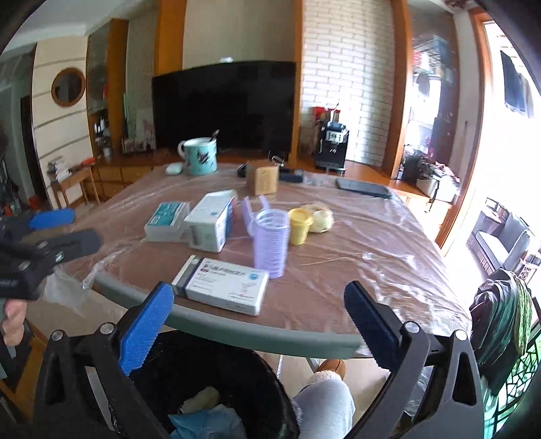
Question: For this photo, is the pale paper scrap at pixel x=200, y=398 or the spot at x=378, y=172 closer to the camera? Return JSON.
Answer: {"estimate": "pale paper scrap at pixel x=200, y=398"}

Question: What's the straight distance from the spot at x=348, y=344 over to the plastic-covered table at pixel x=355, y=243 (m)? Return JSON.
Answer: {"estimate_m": 0.175}

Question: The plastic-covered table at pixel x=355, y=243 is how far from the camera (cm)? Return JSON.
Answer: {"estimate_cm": 29.0}

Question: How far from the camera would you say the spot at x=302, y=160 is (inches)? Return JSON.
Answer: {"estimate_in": 62.1}

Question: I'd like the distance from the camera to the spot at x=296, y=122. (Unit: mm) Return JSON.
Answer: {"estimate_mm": 1352}

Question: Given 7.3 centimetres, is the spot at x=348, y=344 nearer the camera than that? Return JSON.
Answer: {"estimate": false}

